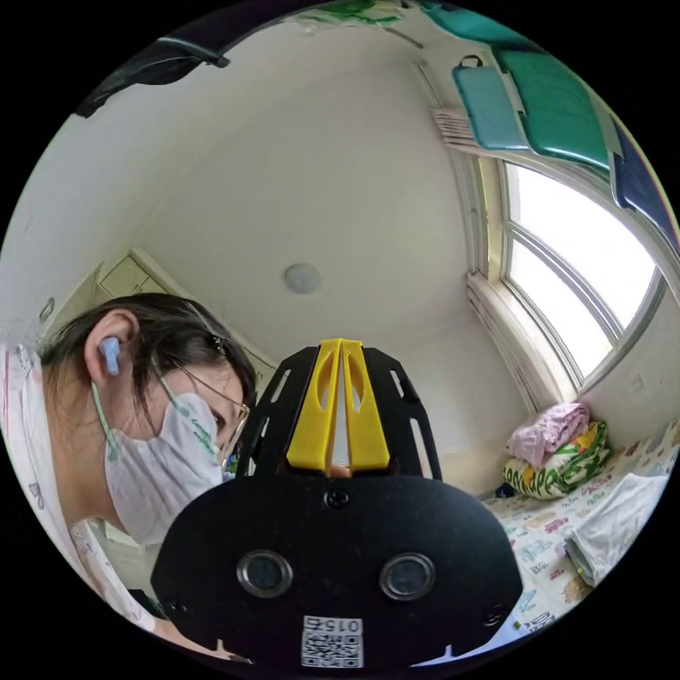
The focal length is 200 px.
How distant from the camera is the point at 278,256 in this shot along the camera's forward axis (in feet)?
11.592

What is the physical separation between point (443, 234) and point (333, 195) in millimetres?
2209

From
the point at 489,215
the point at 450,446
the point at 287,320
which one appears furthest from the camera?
the point at 287,320

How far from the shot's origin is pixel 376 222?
3.110 meters

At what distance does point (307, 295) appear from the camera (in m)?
4.190

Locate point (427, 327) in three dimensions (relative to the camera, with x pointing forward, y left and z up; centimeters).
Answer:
(495.2, -244.8, 58.5)

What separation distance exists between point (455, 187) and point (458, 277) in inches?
77.91

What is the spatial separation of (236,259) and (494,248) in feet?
16.633

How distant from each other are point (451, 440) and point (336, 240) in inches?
175.98

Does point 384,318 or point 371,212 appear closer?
point 371,212

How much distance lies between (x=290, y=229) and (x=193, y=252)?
215.1 cm

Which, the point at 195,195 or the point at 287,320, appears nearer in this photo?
the point at 195,195

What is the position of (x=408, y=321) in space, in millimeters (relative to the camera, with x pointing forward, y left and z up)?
(4805, -1843, 698)

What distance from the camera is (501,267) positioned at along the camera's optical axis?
300.7 centimetres

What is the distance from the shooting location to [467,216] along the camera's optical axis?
279.2 cm

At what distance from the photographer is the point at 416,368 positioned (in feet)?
15.613

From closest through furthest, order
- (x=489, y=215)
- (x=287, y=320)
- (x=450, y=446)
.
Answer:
(x=489, y=215)
(x=450, y=446)
(x=287, y=320)

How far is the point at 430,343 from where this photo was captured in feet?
16.123

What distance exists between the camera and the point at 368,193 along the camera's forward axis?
2.732m

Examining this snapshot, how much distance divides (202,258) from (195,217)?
2.912 ft

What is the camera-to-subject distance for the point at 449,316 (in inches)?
183.85

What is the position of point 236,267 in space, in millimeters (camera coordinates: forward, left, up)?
(3618, 2029, 1691)

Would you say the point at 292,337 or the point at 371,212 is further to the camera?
the point at 292,337
